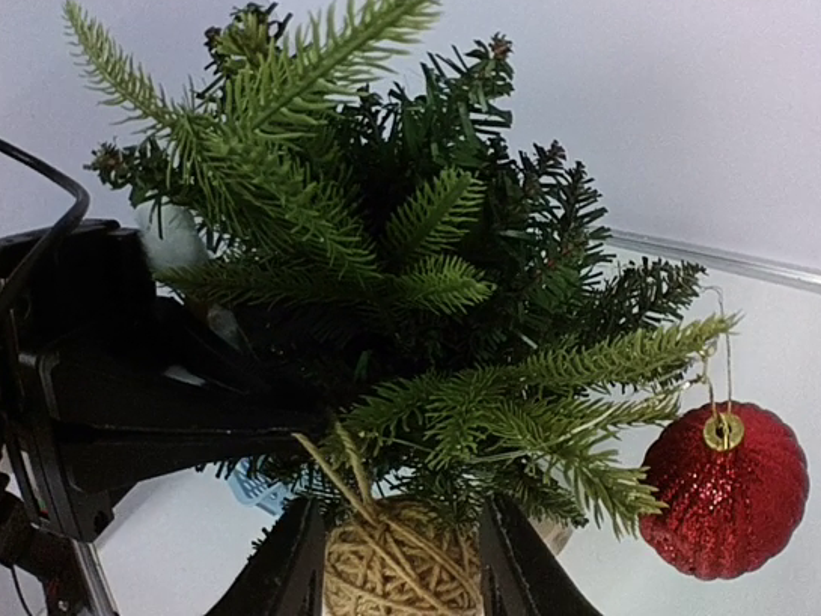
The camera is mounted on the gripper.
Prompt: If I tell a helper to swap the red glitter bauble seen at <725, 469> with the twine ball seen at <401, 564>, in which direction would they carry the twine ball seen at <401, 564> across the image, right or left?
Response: right

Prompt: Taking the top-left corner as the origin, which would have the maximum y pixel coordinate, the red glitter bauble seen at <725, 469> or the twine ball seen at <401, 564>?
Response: the twine ball

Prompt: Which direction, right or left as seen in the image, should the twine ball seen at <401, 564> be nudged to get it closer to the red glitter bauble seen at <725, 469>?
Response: right

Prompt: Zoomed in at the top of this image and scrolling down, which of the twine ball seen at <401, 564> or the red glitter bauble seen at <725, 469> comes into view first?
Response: the red glitter bauble

